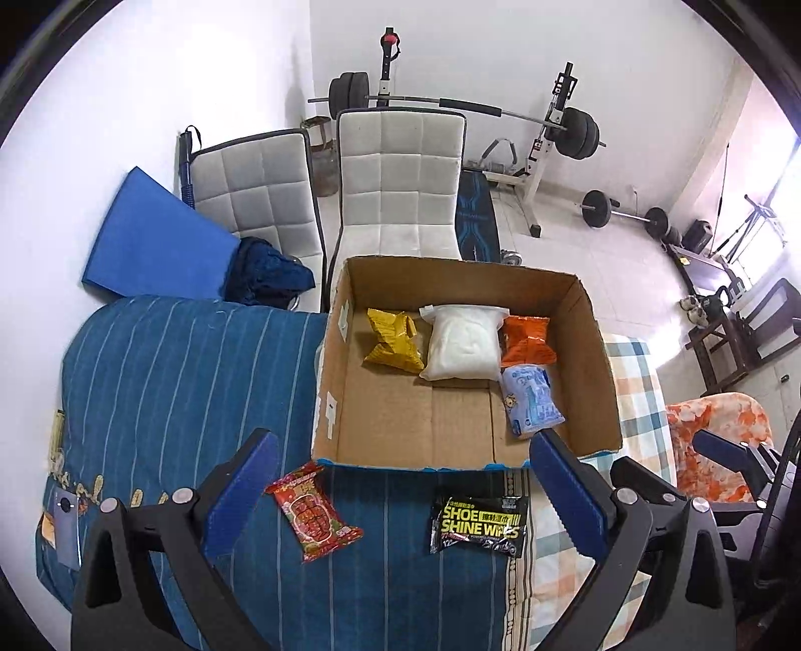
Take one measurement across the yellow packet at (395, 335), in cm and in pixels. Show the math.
Actual span ~ 7.3 cm
Edge pixels: (394, 368), (397, 312)
Apparent span = sqrt((397 - 394)**2 + (368 - 312)**2) = 56 px
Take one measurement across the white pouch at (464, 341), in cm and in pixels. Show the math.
Actual span ~ 10.1 cm
Edge pixels: (464, 304), (464, 379)
Apparent span = 379 - 304 = 75 px
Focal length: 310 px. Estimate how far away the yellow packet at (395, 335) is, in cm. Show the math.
Distance from the camera = focal length * actual span / apparent span = 310 * 7.3 / 56 = 40.4 cm
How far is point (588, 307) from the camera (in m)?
0.35
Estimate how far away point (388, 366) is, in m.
0.41
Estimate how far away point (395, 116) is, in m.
0.72
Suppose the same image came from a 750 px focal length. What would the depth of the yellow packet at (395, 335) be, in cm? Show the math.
Distance from the camera = focal length * actual span / apparent span = 750 * 7.3 / 56 = 97.8 cm
